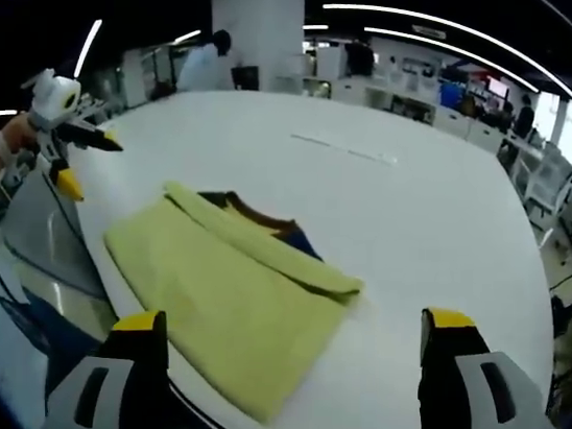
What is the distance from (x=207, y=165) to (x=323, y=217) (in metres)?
0.300

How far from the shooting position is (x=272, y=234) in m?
0.302

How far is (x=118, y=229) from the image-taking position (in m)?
0.304

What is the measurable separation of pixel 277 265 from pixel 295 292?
4.2 cm

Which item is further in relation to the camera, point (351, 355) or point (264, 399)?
point (351, 355)

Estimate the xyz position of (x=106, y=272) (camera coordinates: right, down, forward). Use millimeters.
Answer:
(-267, 85, 241)

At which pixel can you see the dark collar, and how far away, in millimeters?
(266,221), 324 millimeters

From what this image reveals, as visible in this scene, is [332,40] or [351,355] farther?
[332,40]

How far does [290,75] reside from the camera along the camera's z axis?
238.3 cm

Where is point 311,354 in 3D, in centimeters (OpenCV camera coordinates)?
(2.3, 12.9, 17.4)

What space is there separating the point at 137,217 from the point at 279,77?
302.5cm

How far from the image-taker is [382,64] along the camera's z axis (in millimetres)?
4469

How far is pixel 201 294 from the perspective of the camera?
22.3 centimetres

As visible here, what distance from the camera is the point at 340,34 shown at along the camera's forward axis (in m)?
4.460

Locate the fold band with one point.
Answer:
(262,242)

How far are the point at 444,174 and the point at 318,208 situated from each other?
381 mm

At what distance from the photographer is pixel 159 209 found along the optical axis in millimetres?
342

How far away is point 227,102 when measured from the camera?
1055 millimetres

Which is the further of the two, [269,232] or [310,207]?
[310,207]
